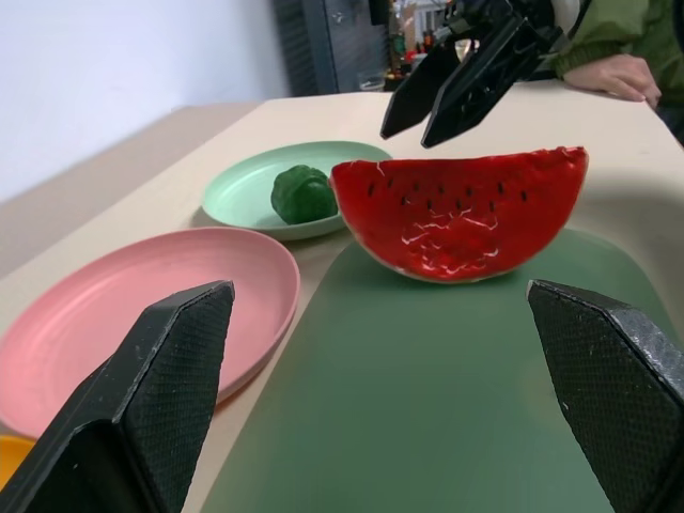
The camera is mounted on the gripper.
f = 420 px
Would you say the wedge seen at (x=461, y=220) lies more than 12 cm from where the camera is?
Yes.
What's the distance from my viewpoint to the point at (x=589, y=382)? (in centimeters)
Approx. 7.7 cm.
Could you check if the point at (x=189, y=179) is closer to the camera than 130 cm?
Yes.
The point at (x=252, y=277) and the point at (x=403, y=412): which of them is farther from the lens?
The point at (x=252, y=277).
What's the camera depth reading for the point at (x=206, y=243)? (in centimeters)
Approx. 35.3 cm.
